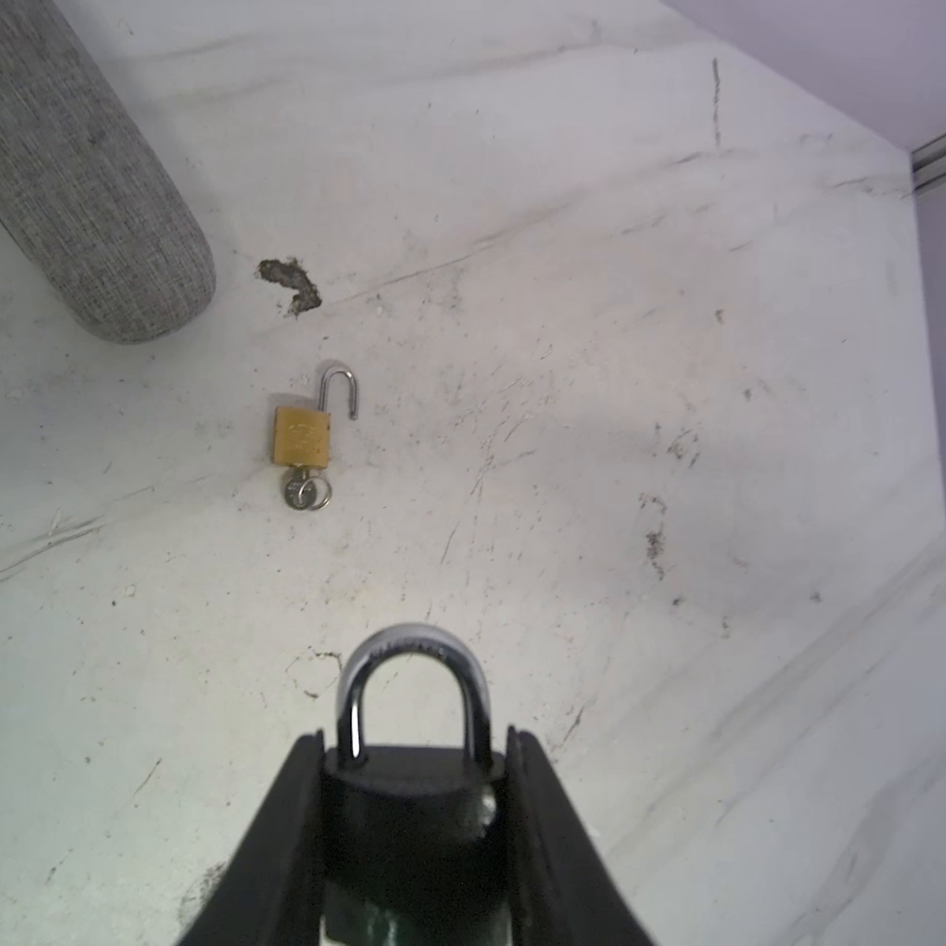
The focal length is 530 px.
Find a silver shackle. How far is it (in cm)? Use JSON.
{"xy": [407, 638], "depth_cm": 9.2}
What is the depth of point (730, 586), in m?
0.350
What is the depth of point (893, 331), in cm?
47.1
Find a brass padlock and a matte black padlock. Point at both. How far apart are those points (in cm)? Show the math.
Brass padlock: at (302, 428), depth: about 23.9 cm
Matte black padlock: at (412, 802), depth: about 7.8 cm
Gap across the image: about 8.0 cm
Depth gap = 23.9 - 7.8 = 16.1 cm
Straight-line distance = sqrt(gap across the image^2 + depth gap^2) = sqrt(8.0^2 + 16.1^2) = 18.0 cm
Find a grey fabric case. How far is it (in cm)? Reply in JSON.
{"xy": [13, 93], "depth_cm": 18.6}
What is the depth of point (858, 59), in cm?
45.7
